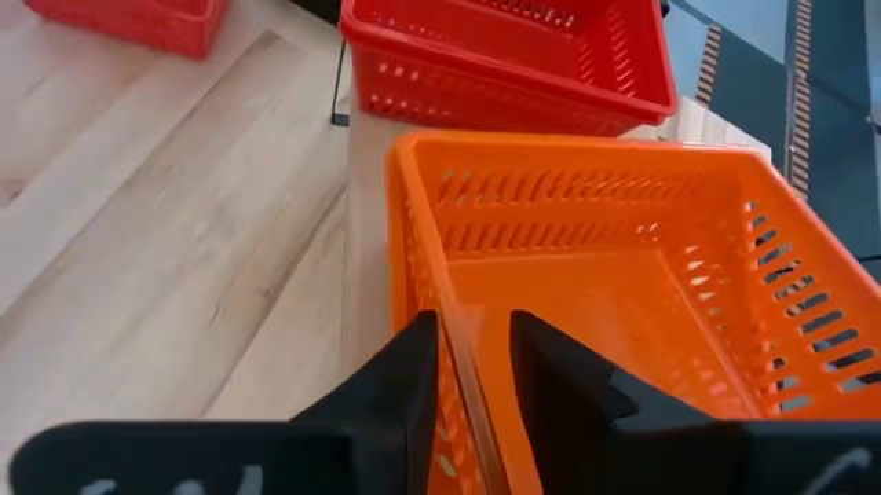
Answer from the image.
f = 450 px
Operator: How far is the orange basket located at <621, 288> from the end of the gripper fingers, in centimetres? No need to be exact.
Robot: ~13 cm
